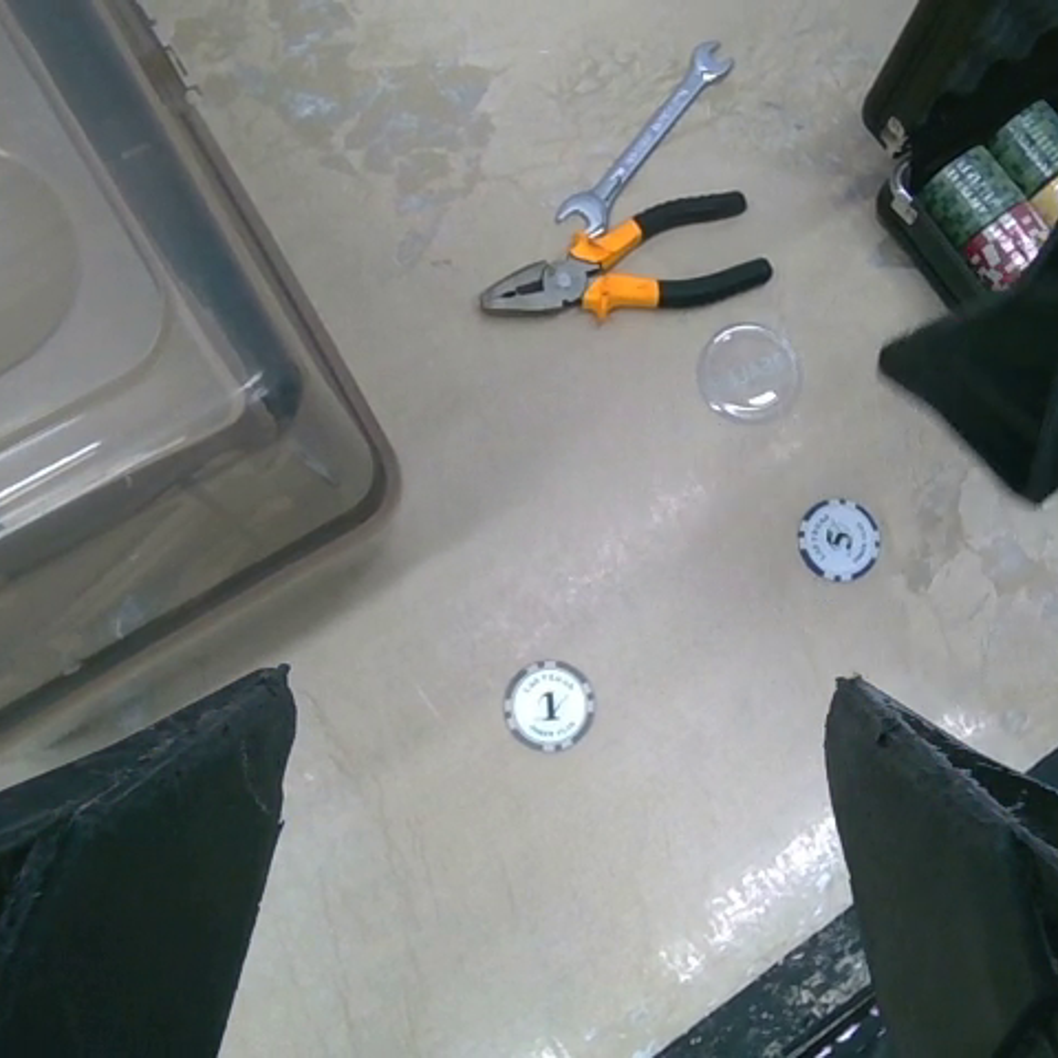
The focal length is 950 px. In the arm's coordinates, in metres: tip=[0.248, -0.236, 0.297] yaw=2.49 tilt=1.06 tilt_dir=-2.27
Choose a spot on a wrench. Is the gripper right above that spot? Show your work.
Wrench: at (587, 203)
Where the gripper would land: (530, 728)
Gap right in the image ≈ 0.022 m
Gap up in the image ≈ 0.255 m
Image right, in the arm's axes = (cos(yaw), sin(yaw)) = (cos(2.49), sin(2.49)) = (-0.795, 0.606)
Image up, in the arm's axes = (-sin(yaw), cos(yaw)) = (-0.606, -0.795)
Move = gap right × image right + gap up × image up = 0.022 × (-0.795, 0.606) + 0.255 × (-0.606, -0.795) = (-0.172, -0.189) m
Target = tip + move = (0.248, -0.236) + (-0.172, -0.189) = (0.076, -0.425) m
Length of the move = √((-0.172)² + (-0.189)²) = 0.256 m
Lined up (within 0.02 m)? 0.256 ≥ 0.02, so no
